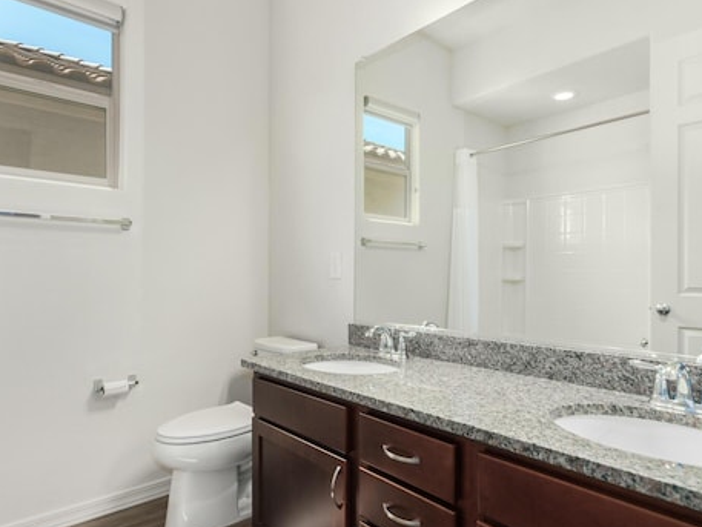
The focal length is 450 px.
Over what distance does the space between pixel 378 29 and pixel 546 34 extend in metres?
0.83

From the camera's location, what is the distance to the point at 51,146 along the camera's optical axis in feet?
6.78

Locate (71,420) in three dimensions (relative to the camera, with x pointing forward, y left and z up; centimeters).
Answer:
(202, 127, -71)

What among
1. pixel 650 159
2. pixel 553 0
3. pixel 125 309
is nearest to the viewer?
pixel 650 159

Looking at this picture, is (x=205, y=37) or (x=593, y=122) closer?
(x=593, y=122)

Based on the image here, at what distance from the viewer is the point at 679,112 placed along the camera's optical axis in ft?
3.73

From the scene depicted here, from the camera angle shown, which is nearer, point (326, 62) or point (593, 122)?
point (593, 122)

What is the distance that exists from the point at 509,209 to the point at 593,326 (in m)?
0.45

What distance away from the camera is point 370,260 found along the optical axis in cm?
209

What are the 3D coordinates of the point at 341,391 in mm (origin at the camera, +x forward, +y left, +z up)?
(1274, 26, -366)

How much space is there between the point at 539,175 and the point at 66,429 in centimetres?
222

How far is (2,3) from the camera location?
1956 mm

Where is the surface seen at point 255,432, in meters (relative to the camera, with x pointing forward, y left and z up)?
(1.70, 0.36, -0.65)

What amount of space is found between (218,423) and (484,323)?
1233mm

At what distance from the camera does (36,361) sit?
1946 mm

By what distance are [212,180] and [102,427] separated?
4.48 feet

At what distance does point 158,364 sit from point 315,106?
1.57 meters

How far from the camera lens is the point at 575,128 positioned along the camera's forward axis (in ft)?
4.42

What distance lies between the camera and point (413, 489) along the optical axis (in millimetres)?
1075

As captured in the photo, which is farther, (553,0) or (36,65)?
(36,65)

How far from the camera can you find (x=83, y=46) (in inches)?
85.7

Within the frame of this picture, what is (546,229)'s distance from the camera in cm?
141

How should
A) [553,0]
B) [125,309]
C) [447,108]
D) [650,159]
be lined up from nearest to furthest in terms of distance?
[650,159]
[553,0]
[447,108]
[125,309]
